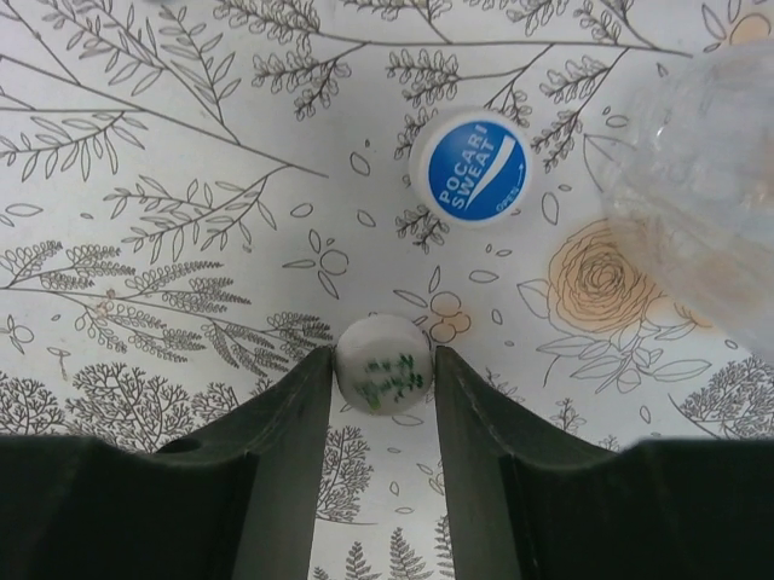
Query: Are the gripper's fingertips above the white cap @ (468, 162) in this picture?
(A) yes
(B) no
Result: B
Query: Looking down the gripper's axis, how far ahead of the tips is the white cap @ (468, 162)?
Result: 1.8 cm
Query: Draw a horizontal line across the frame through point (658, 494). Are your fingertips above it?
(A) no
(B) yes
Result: B
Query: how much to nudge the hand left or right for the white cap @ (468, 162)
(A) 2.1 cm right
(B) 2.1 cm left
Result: A
